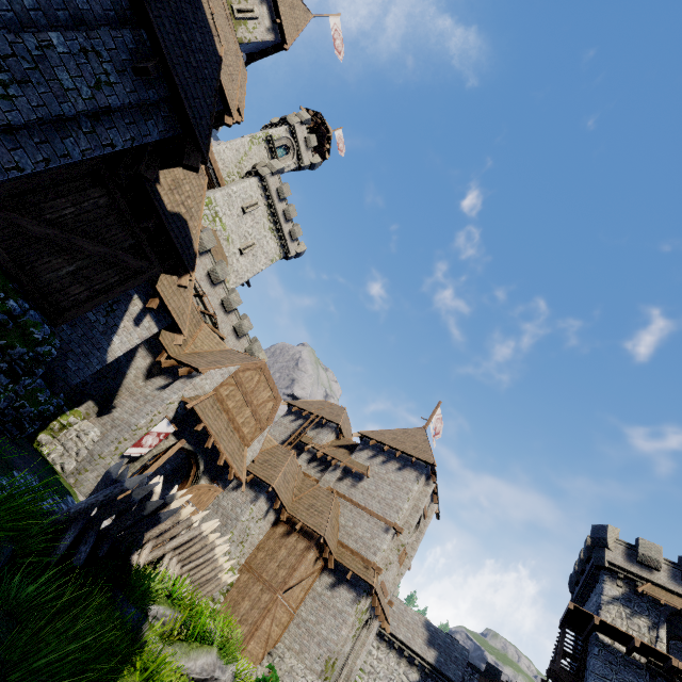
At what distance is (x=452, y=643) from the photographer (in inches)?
1172

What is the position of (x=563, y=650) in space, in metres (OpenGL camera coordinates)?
(16.76, -23.35, -25.72)

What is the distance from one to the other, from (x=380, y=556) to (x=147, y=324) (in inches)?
778

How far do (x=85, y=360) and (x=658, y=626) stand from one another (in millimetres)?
36860

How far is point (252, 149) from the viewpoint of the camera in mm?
40469

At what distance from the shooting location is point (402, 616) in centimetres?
3197

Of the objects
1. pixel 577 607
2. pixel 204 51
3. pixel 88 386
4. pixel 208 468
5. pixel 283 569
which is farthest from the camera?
pixel 577 607

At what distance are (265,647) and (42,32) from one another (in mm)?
25010

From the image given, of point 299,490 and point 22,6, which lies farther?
point 299,490

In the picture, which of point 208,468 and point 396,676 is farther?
point 396,676

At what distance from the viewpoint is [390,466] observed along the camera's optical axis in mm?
26812

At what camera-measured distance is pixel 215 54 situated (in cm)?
835

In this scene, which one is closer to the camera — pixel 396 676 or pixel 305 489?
pixel 305 489

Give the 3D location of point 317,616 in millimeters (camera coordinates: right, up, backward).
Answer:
(-1405, -16144, -19984)

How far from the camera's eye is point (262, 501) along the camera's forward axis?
20453 mm

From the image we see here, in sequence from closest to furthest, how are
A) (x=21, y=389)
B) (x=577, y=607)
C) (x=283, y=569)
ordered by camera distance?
(x=21, y=389) < (x=283, y=569) < (x=577, y=607)

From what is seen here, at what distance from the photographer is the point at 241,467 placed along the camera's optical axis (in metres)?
17.7

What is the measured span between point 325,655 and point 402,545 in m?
7.53

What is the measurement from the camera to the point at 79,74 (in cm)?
540

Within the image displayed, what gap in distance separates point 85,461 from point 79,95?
1213 cm

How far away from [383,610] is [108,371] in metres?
22.1

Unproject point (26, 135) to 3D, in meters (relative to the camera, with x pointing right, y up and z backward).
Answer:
(-4.80, 3.13, -5.20)

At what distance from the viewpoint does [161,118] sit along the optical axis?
6.62 metres
